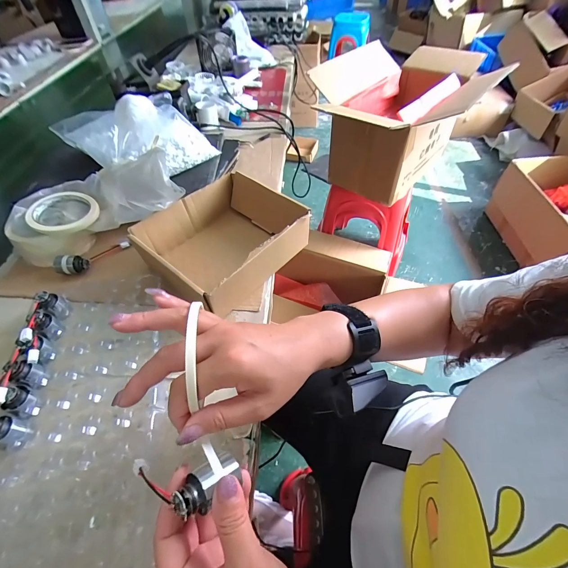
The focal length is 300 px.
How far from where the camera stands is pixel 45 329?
38.5 centimetres

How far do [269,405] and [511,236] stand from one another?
1694mm

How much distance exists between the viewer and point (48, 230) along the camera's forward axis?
0.441 meters

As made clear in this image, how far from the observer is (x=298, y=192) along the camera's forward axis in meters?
1.968

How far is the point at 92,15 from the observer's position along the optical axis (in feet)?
3.979

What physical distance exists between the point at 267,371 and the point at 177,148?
47.9 centimetres

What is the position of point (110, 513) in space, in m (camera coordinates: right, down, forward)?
(-0.166, 0.218, 0.285)

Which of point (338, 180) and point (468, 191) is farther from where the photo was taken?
point (468, 191)

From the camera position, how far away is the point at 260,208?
51.2 centimetres

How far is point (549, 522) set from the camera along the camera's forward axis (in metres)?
0.160

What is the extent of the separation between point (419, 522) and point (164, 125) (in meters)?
0.667

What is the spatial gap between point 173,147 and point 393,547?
63.4cm

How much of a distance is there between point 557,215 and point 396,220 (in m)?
0.891

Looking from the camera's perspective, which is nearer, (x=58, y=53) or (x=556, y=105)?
(x=58, y=53)

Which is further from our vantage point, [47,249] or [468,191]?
[468,191]

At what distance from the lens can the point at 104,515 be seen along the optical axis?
28.4cm

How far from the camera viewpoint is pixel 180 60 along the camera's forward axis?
0.996 meters

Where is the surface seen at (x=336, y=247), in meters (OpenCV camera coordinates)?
(0.194, -0.134, 1.110)

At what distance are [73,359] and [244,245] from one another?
290 millimetres

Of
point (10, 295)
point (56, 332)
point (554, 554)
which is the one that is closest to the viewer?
point (554, 554)

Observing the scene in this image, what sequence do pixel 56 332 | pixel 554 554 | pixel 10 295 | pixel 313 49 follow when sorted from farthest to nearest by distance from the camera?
pixel 313 49, pixel 10 295, pixel 56 332, pixel 554 554

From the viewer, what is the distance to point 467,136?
2018mm

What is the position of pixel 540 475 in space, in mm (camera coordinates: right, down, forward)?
(147, 109, 171)
